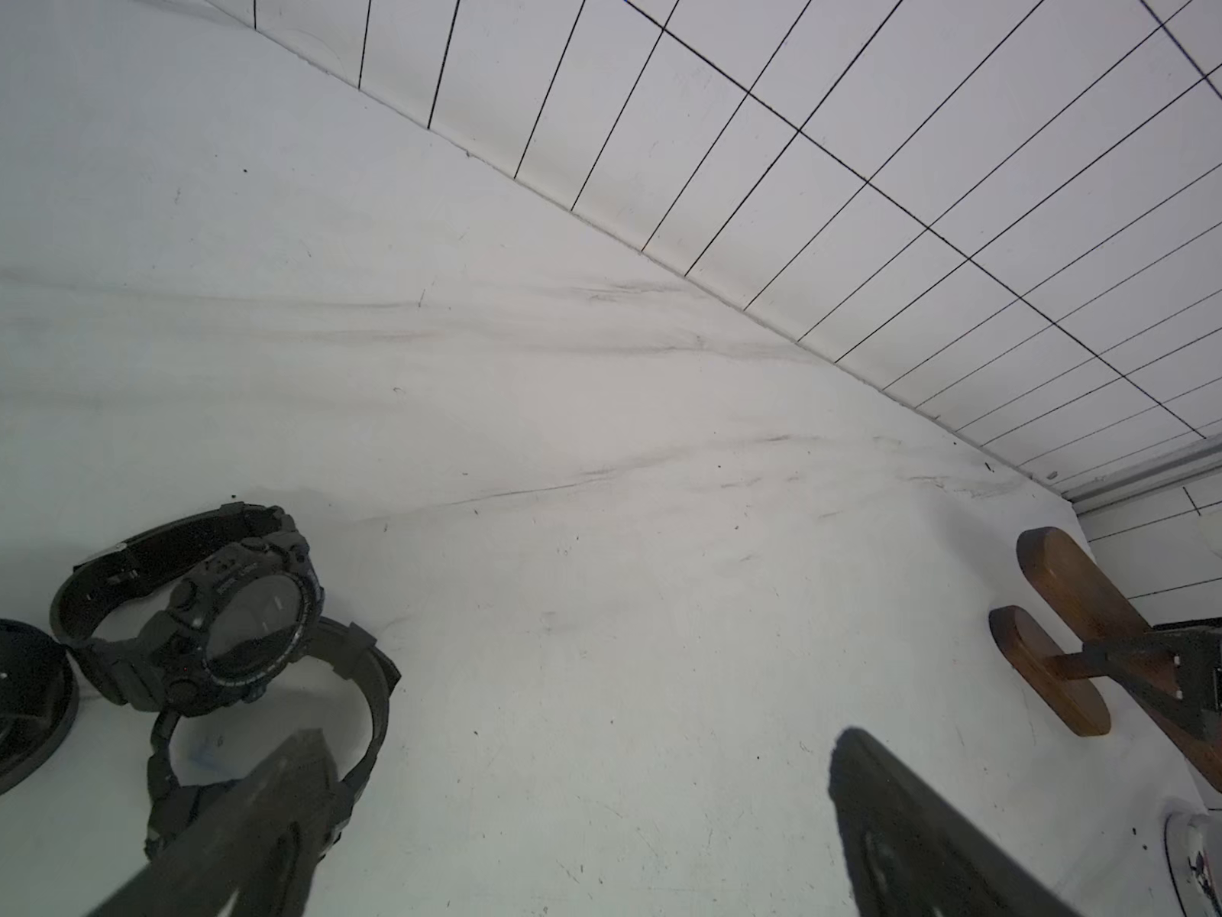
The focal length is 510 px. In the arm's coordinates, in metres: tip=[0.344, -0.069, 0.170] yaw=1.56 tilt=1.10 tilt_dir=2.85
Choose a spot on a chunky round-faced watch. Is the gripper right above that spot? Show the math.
Chunky round-faced watch: pixel (223, 620)
Spot straight below the gripper: (389, 781)
Gap right in the picture ≈ -0.069 m
Gap up in the picture ≈ 0.038 m
Picture right, in the arm's axes = (cos(yaw), sin(yaw)) = (cos(1.56), sin(1.56)) = (0.011, 1.000)
Picture up, in the arm's axes = (-sin(yaw), cos(yaw)) = (-1.000, 0.011)
Move = gap right · picture right + gap up · picture up = -0.069 · (0.011, 1.000) + 0.038 · (-1.000, 0.011) = (-0.039, -0.069) m
Goal = tip + move = (0.344, -0.069) + (-0.039, -0.069) = (0.305, -0.138) m
Distance to move = √((-0.039)² + (-0.069)²) = 0.079 m
Lined up (within 0.02 m)? 0.079 ≥ 0.02, so no
